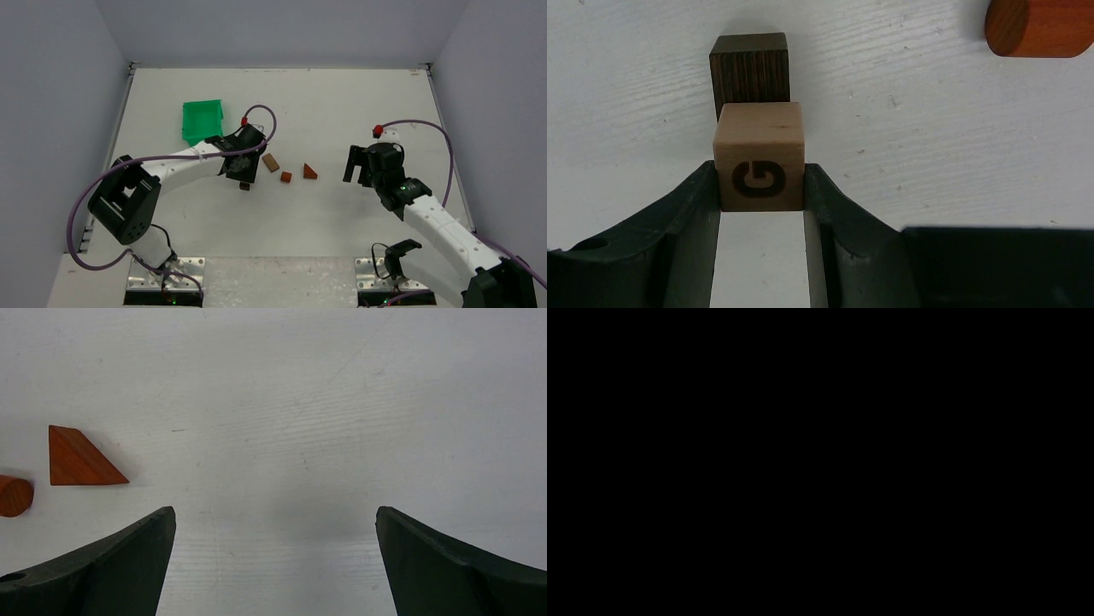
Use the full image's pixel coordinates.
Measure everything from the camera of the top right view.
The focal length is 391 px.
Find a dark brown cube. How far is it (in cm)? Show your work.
Location: (748, 68)
Opposite edges: (713, 78), (788, 69)
Span in the image = √((788 - 713)² + (78 - 69)²) = 76 px
Physical span ≈ 2.9 cm
Distance = focal length × physical span / span in the image = 391 × 2.9 / 76 = 14.9 cm
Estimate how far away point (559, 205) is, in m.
0.206
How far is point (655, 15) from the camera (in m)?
0.166
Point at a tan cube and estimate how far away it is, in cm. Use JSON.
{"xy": [759, 157], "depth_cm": 13.0}
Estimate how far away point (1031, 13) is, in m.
0.142
